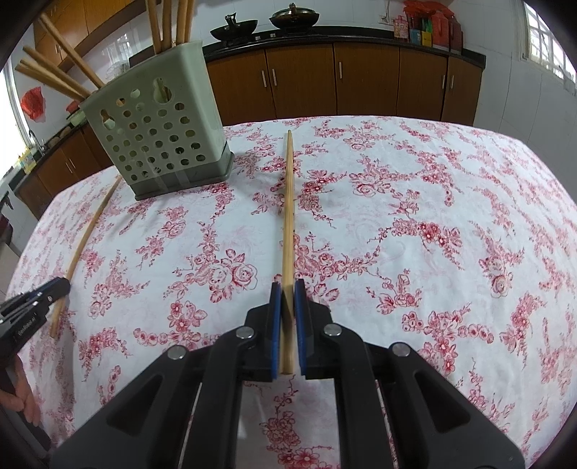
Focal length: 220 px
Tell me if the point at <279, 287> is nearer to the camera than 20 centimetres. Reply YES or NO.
YES.
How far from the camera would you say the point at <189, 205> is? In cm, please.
19.7
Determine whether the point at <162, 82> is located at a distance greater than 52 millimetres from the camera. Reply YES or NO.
YES.
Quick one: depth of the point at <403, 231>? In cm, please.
14.8
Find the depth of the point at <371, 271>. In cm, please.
13.2
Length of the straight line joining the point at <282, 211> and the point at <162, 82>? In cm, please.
15.2
